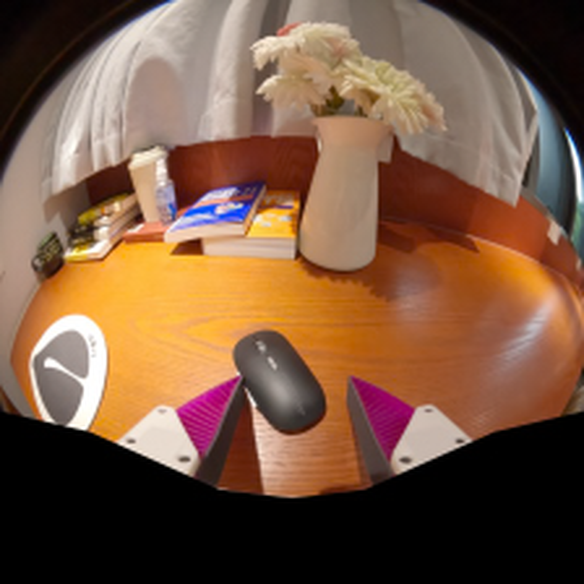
The distance between the lens and the point at (212, 222) is 13 inches.
The Euclidean distance from the point at (454, 238) to the point at (157, 371) measures 26 inches.
Between the point at (225, 228) and the point at (157, 371), the one closer to the camera is the point at (157, 371).
From the point at (418, 379) to the point at (225, 228) it is 13 inches.
In the real scene, the point at (149, 447) and the point at (212, 222) are separated by 13 inches, point to point.
The point at (454, 238) sits 18 inches from the camera.
